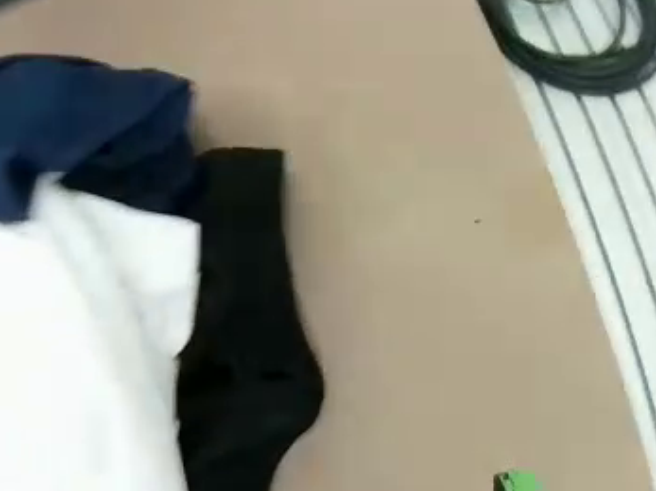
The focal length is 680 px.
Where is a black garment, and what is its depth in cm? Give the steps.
Location: (250, 388)
Edge pixels: (186, 350), (310, 350)
Apparent size = 310 - 186 = 124 px
Real size ~ 6.1 cm
Depth = focal length * real size / apparent size = 680 * 6.1 / 124 = 33.5 cm
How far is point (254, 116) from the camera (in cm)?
40.2
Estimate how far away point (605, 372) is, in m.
0.357
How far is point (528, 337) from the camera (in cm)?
36.4
